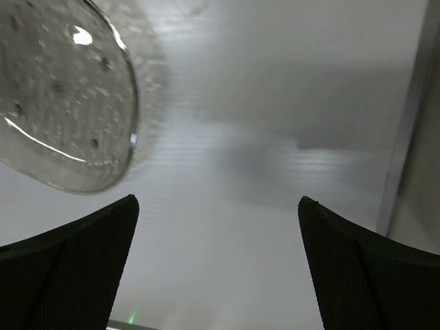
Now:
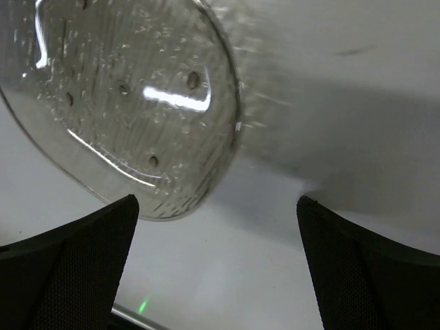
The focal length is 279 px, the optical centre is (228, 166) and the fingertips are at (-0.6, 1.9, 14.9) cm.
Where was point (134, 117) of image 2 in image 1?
[71, 111]
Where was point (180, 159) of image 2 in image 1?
[112, 136]
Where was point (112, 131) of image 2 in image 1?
[57, 127]
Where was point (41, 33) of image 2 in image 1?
out of view
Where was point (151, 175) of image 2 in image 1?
[95, 159]
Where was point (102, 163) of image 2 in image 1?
[55, 160]
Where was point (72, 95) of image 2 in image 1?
[20, 105]
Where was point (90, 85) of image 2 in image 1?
[32, 92]
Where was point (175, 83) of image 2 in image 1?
[93, 72]
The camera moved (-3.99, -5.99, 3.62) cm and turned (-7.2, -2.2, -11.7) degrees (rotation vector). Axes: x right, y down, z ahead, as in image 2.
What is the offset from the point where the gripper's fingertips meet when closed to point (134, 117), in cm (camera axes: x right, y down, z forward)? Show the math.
In image 1: (71, 111)
Lens distortion: small
Corrected for the turn = (71, 111) rotated by (7.2, 2.2, 11.7) degrees = (97, 44)
Parallax in y = 44 − 117 = -73 px
Pixels from centre = 44 − 166 = -122 px
Depth = (focal length × move down − pixels from centre × move ahead) / parallax = (279 × (-5.99) − (-122) × 3.62) / (-73) = (-1671.21 − (-441.64)) / (-73) = -1229.57 / (-73) = 16.8 cm
Right of the camera = (x − centre x) × depth / focal length = (134 − 228) × 16.8 / 279 = -5.7 cm
Down from the camera = (y − centre y) × depth / focal length = (117 − 166) × 16.8 / 279 = -3.0 cm
From the fingertips = (right, down, depth) − fingertips = (-5.7, -3.0, 16.8) − (-0.6, 1.9, 14.9) = (-5.1, -4.9, 1.9) cm
Between the fingers? no
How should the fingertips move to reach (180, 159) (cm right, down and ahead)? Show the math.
In image 1: (112, 136)
Lens distortion: small
Corrected for the turn = (112, 136) rotated by (7.2, 2.2, 11.7) degrees = (134, 78)
Parallax in y = 78 − 159 = -81 px
Pixels from centre = 78 − 166 = -88 px
Depth = (focal length × move down − pixels from centre × move ahead) / parallax = (279 × (-5.99) − (-88) × 3.62) / (-81) = (-1671.21 − (-318.56)) / (-81) = -1352.65 / (-81) = 16.7 cm
Right of the camera = (x − centre x) × depth / focal length = (180 − 228) × 16.7 / 279 = -2.9 cm
Down from the camera = (y − centre y) × depth / focal length = (159 − 166) × 16.7 / 279 = -0.4 cm
From the fingertips = (right, down, depth) − fingertips = (-2.9, -0.4, 16.7) − (-0.6, 1.9, 14.9) = (-2.3, -2.3, 1.8) cm
Between the fingers? no
